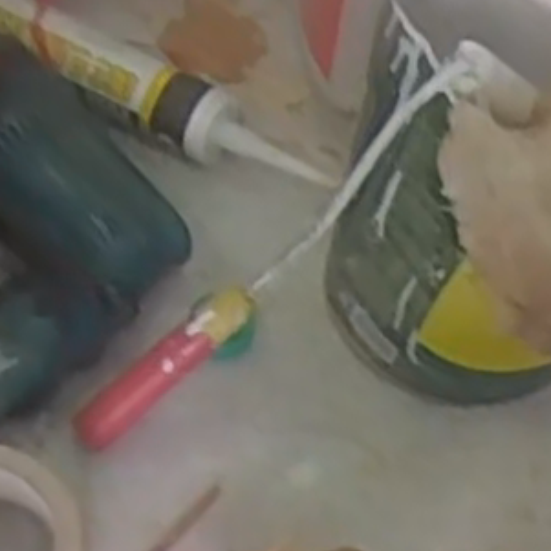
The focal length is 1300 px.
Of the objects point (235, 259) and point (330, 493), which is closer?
point (330, 493)

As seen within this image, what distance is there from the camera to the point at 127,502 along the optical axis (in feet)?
2.323

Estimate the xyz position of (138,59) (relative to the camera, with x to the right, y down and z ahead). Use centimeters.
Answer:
(-8.9, -13.9, 82.9)

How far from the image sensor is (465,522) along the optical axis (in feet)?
2.385

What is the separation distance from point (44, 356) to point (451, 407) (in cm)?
23.9

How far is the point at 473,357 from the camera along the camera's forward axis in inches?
28.05

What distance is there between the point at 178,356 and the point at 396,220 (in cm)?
14.1

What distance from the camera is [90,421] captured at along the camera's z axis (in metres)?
0.711

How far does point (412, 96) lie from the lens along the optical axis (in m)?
0.645

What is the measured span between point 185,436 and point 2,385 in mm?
107

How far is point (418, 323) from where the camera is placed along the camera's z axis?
712mm

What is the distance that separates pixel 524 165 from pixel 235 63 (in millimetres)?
342

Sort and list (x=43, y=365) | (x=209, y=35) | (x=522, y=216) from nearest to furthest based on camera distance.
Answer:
(x=522, y=216), (x=43, y=365), (x=209, y=35)

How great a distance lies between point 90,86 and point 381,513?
0.323 m

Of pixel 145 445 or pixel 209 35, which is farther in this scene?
pixel 209 35

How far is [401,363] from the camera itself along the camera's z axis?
2.464ft

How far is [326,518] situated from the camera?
71.3 cm

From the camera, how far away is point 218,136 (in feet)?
2.703

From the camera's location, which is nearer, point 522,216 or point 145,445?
point 522,216

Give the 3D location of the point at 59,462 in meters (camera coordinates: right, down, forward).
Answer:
(-0.119, 0.103, 0.714)

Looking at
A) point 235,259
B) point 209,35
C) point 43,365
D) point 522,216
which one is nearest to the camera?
point 522,216

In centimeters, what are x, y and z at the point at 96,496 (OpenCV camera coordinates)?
(-9.7, 12.0, 70.5)

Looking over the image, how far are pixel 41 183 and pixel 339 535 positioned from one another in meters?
0.262
